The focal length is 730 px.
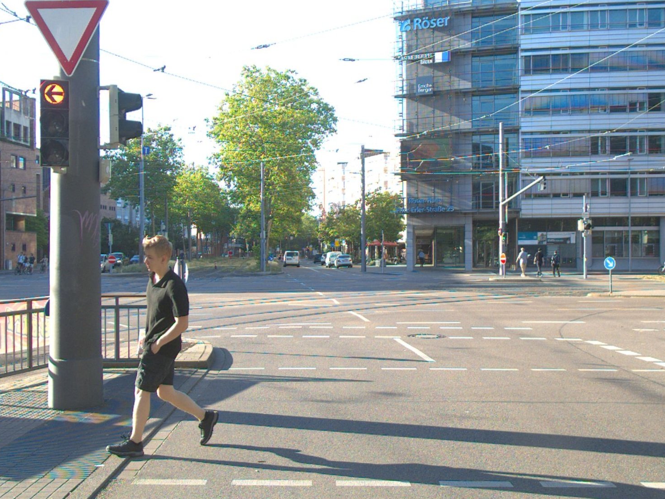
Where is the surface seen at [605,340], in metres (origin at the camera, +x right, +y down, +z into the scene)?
(5.14, 1.62, 13.70)

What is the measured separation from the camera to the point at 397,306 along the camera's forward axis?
73.3 ft

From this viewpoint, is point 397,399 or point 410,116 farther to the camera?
point 410,116

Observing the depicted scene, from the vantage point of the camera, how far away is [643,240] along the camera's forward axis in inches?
2555

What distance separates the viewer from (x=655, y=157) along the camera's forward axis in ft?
194

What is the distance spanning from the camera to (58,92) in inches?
282

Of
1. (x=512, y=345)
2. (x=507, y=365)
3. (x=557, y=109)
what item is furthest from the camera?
(x=557, y=109)

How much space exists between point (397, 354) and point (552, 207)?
51706 mm

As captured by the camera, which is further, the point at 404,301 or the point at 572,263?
the point at 572,263

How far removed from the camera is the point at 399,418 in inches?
279

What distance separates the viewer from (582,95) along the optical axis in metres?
59.7

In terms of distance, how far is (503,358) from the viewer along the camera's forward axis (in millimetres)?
11218

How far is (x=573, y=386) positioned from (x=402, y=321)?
8339 mm

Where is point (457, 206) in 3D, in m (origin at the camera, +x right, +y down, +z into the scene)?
(10.80, -3.53, 63.14)

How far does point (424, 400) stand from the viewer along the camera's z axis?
7.86 m

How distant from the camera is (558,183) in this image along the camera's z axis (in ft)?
197

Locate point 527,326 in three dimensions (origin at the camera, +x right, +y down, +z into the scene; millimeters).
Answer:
(4292, 1604, 16045)

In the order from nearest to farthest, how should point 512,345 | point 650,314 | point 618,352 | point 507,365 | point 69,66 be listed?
1. point 69,66
2. point 507,365
3. point 618,352
4. point 512,345
5. point 650,314

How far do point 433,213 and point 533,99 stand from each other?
12.2 metres

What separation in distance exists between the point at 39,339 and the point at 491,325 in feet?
32.5

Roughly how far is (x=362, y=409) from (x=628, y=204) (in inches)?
2249

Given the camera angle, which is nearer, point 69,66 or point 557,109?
point 69,66

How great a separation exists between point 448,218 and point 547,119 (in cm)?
1134
